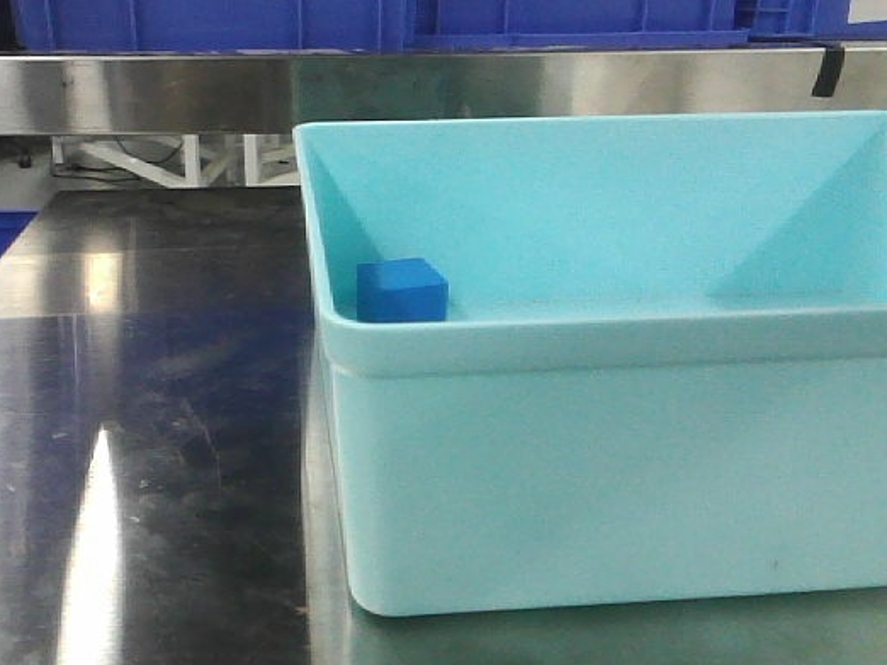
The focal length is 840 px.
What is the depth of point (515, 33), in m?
0.814
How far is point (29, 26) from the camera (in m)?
0.695
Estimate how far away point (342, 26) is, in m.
0.709
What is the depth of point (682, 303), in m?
0.461
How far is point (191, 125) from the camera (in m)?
0.646
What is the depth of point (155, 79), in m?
0.632
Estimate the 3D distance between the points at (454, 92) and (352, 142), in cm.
25.2
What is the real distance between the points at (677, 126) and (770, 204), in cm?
7.0
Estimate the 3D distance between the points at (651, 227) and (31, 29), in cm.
52.6
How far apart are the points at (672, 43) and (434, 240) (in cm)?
52.0
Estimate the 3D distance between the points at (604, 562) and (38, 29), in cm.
63.4
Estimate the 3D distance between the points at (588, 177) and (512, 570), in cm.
25.4
